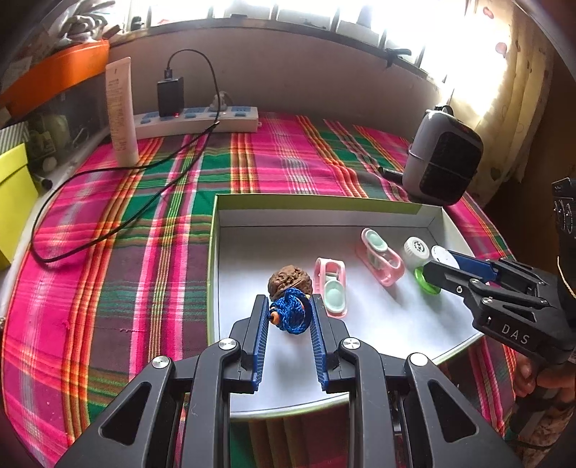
For the walnut at (288, 281) and point (232, 226), which is farther from the camera? point (232, 226)
How far is point (159, 137) from where the picture was taken? In mm, please. 286 mm
Looking at this photo, what's the depth of the white round cap at (416, 248)? In mm, please. 180 mm
the depth at the power strip at (194, 121)? In mm, please. 286 mm
Which one's nearer, the orange bead at (275, 318) or point (404, 367)? point (404, 367)
whats closer to the camera the white tray at (317, 200) or point (328, 372) point (328, 372)
